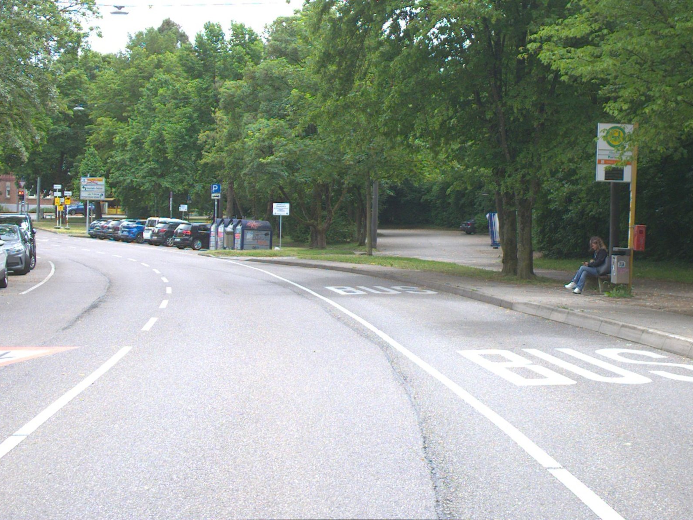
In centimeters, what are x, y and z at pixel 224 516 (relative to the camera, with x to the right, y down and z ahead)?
(-65, 134, 784)

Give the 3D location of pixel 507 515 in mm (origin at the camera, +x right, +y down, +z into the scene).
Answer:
(860, 1356, 7944)

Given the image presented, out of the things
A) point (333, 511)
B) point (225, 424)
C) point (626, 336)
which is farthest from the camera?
point (626, 336)

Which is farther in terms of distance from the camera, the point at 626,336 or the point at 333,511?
the point at 626,336

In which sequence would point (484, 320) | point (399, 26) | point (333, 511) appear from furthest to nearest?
point (399, 26), point (484, 320), point (333, 511)

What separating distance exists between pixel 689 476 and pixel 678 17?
54.5 feet

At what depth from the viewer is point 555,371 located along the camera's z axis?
1522 centimetres

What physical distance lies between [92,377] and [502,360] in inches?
180

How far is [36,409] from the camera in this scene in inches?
479

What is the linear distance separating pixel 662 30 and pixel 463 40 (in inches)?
610

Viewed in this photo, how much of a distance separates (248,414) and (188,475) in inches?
103

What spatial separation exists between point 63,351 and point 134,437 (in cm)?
715

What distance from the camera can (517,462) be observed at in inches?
379

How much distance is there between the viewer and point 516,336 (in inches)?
774

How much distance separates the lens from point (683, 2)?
26.0 metres

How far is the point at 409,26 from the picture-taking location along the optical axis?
39031mm

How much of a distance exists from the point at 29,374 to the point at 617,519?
841cm

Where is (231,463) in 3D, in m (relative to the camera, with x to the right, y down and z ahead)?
(-0.73, 1.29, 9.46)

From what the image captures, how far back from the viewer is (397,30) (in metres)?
39.3

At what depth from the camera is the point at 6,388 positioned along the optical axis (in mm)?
13708

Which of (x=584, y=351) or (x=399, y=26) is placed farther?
(x=399, y=26)

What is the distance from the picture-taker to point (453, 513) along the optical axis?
8073mm

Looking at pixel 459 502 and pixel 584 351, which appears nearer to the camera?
pixel 459 502
